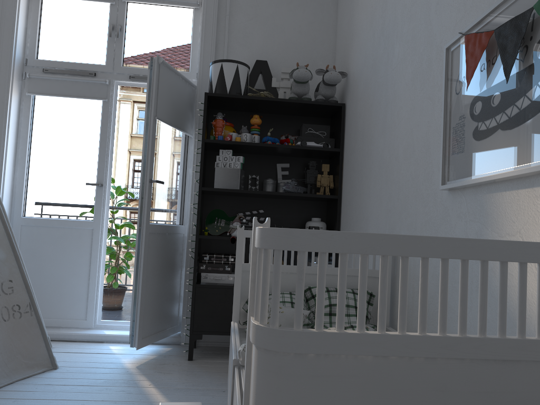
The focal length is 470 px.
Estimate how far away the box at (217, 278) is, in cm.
309.6
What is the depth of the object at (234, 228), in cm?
293.7
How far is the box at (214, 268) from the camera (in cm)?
309.8
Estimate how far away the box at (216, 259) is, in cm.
310.5
